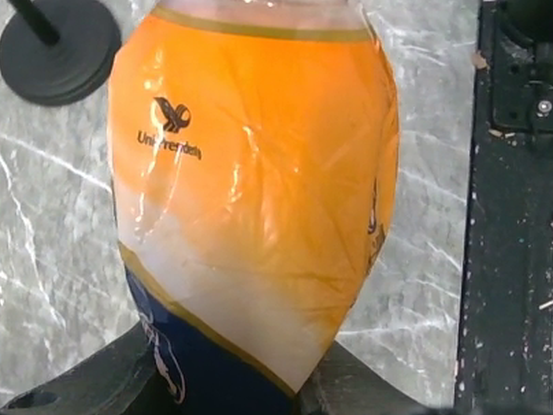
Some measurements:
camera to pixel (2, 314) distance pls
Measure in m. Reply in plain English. The camera is 0.426 m from pixel (2, 314).
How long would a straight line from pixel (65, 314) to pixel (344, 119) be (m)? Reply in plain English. Around 0.398 m, point to point.
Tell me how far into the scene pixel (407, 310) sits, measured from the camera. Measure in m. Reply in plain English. About 0.392 m from the camera.
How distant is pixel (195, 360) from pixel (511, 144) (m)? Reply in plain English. It's about 0.396 m.
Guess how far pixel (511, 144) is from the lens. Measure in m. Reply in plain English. Maybe 0.422 m.
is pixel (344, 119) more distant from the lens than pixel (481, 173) no
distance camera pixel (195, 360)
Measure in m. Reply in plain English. It's about 0.084 m away.
